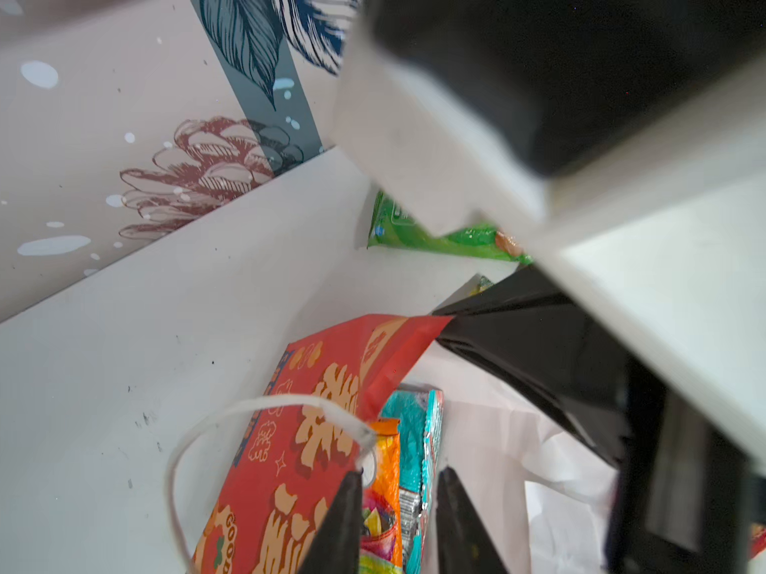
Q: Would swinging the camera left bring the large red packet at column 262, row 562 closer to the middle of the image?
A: yes
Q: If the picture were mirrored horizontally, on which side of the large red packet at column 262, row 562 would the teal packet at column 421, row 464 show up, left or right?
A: left
